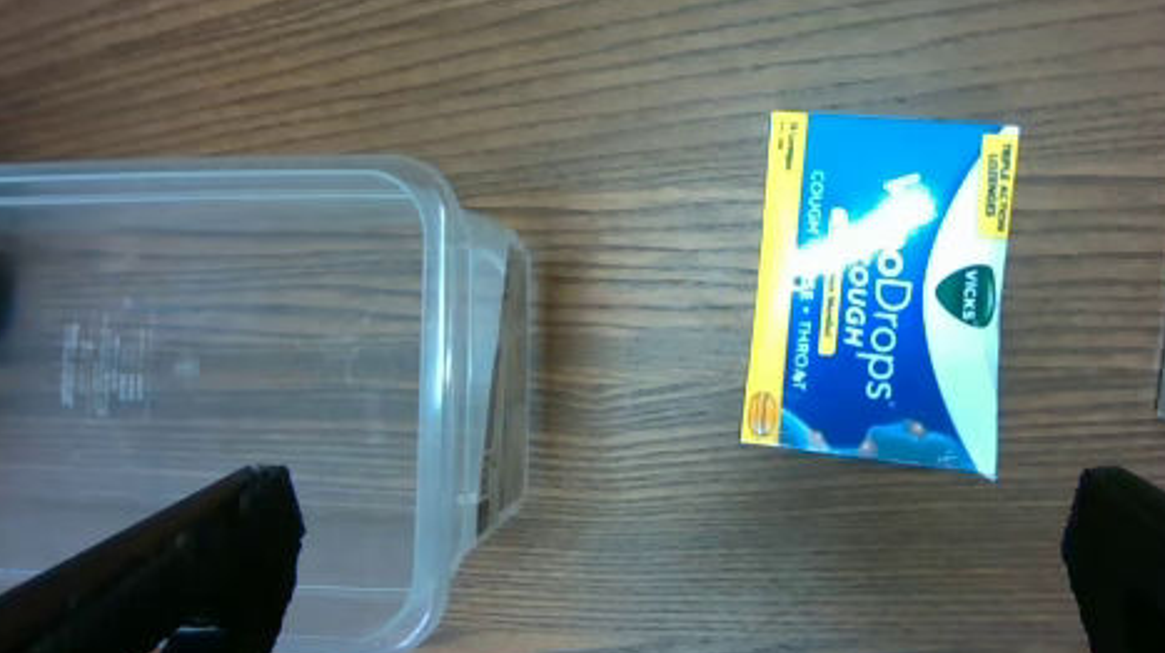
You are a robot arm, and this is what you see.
Query: The box located at (886, 218) width?
(a) 1.5 inches
(b) 6.2 inches
(c) 3.0 inches
(d) 12.9 inches
Result: (c)
Query: For this image, determine the depth of the box located at (886, 218).
(a) 3.3 inches
(b) 10.4 inches
(c) 1.9 inches
(d) 5.9 inches
Result: (b)
Query: Need to know how long the box located at (886, 218) is before moving on.
(a) 7.7 inches
(b) 4.3 inches
(c) 13.8 inches
Result: (b)
